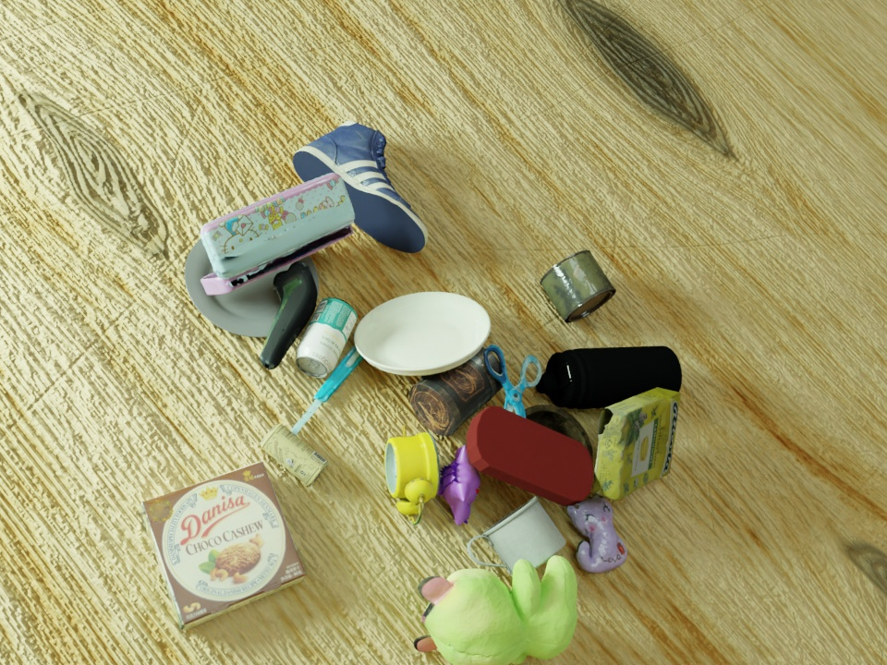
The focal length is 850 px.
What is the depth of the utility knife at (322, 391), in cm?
109.9
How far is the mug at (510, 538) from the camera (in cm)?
105.2
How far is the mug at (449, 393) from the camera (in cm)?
113.2
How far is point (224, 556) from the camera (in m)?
0.935
